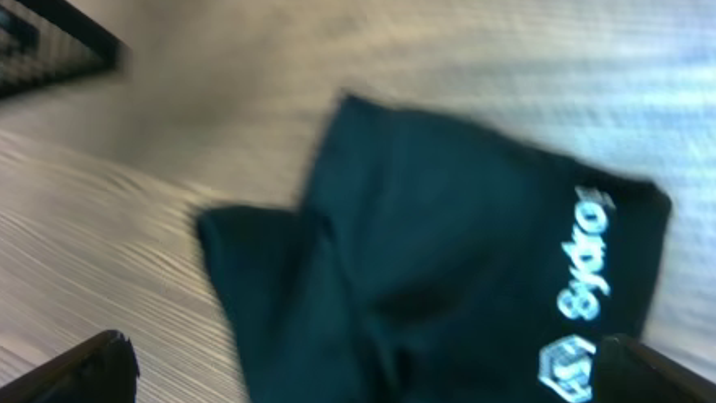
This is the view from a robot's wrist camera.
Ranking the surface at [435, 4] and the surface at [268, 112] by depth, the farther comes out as the surface at [268, 112].
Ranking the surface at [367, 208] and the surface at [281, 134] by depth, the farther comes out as the surface at [281, 134].
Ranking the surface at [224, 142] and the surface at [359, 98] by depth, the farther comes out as the surface at [224, 142].
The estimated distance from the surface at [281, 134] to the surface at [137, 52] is 5.9 inches.
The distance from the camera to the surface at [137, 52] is 15.1 inches.
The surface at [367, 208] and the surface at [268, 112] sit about 4.6 inches from each other.
